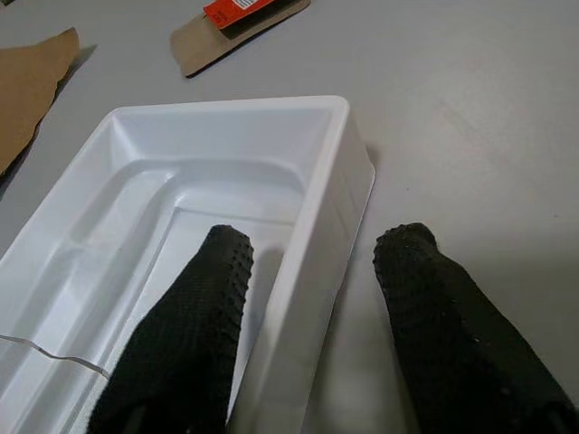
1. Say the depth of the white plastic tray at (182,190). Tell me briefly.
0.160 m from the camera.
2. Give me the depth of pixel (126,116). Answer in a sentence.
I'd estimate 0.150 m.
3. Let me know the depth of pixel (436,85). Tell me briefly.
Maybe 0.135 m.
4. If you measured from the camera, would pixel (522,40) or pixel (178,202) be closer? Answer in a sentence.
Pixel (522,40) is the nearer one.
5. From the camera, how far is pixel (317,377)? Tell me briefly.
0.099 m.
6. how far is pixel (126,116) from the white plastic tray at (182,190) in real life
Tell me briefly.
Estimated: 0.037 m.
7. I want to know how far pixel (99,74) is from the camera. Tell me briefly.
Depth: 0.260 m.
8. Kindly provide the distance between pixel (111,322) and pixel (317,377). Answer in a sentence.
It's about 0.086 m.
